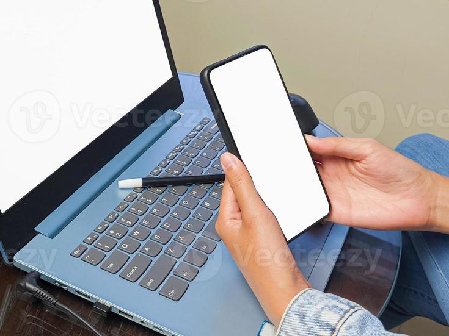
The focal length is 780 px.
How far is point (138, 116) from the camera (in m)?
0.726
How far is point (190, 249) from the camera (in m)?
0.609
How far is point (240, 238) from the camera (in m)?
0.570
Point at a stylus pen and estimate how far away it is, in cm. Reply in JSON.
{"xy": [171, 182], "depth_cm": 67.2}
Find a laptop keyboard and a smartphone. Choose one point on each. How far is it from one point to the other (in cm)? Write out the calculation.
Laptop keyboard: pixel (164, 221), depth ~ 63.0 cm
Smartphone: pixel (267, 138), depth ~ 62.2 cm
Difference across the image ~ 10.7 cm
Depth difference = 63.0 - 62.2 = 0.8 cm
Straight-line distance = sqrt(difference across the image**2 + depth difference**2) = sqrt(10.7**2 + 0.8**2) = 10.7 cm
